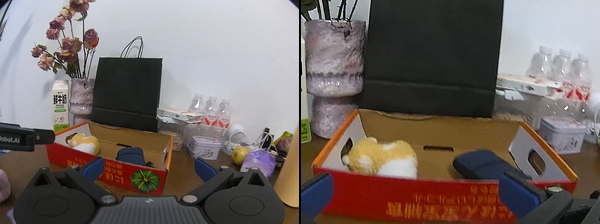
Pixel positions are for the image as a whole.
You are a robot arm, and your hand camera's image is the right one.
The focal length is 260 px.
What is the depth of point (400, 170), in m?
0.33
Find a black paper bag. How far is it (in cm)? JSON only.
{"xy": [434, 49], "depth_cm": 47.0}
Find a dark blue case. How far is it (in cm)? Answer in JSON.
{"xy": [482, 165], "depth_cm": 36.0}
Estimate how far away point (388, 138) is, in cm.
50.2
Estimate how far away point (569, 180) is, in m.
0.27
